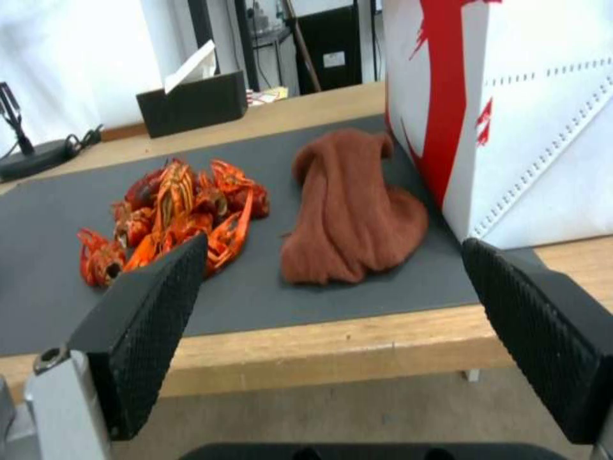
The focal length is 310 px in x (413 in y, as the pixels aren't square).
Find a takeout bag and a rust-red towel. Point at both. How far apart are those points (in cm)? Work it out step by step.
Takeout bag: pixel (511, 108), depth ≈ 20.2 cm
Rust-red towel: pixel (351, 205), depth ≈ 24.8 cm
Gap across the image ≈ 10.8 cm
Depth gap = 24.8 - 20.2 = 4.6 cm
Distance = √(gap across the image² + depth gap²) = √(10.8² + 4.6²) = 11.7 cm
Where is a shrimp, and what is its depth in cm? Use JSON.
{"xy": [172, 210], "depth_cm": 32.2}
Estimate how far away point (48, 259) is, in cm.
36.7
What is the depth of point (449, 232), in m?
0.271
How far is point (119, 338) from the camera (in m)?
0.069
